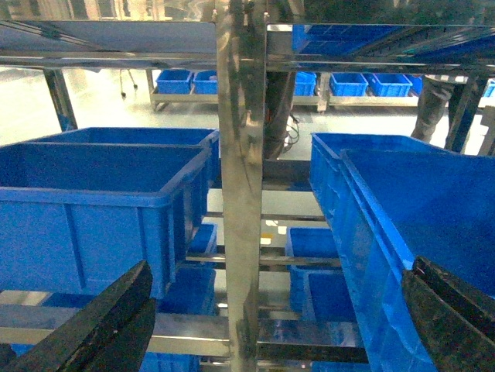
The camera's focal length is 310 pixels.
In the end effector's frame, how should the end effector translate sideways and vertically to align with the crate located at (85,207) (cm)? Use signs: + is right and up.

[-23.3, -15.7]

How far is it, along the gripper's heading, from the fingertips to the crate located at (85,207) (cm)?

27.7

